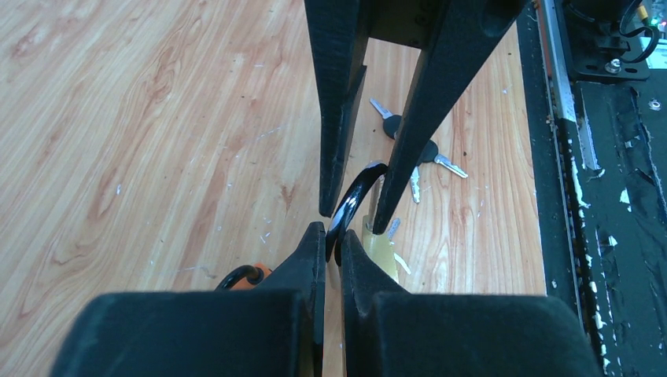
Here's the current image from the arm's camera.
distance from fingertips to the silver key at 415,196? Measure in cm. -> 14.4 cm
